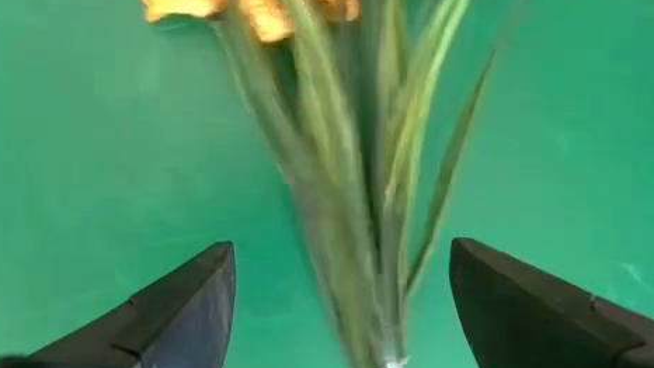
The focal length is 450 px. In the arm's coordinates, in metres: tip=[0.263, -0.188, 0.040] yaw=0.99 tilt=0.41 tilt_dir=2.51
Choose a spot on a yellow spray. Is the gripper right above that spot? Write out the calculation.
Yellow spray: pixel (329, 104)
Going straight down, the gripper lands at: (325, 254)
Error right in the picture: about 0.000 m
Error up in the picture: about 0.044 m
Picture right, in the arm's axes = (cos(yaw), sin(yaw)) = (cos(0.99), sin(0.99)) = (0.549, 0.836)
Picture up, in the arm's axes = (-sin(yaw), cos(yaw)) = (-0.836, 0.549)
Move = error right * picture right + error up * picture up = 0.000 * (0.549, 0.836) + 0.044 * (-0.836, 0.549) = (-0.037, 0.024) m
Goal = tip + move = (0.263, -0.188) + (-0.037, 0.024) = (0.226, -0.164) m
Length of the move = sqrt((-0.037)^2 + 0.024^2) = 0.044 m
Lined up (within 0.02 m)? 0.044 >= 0.02, so no
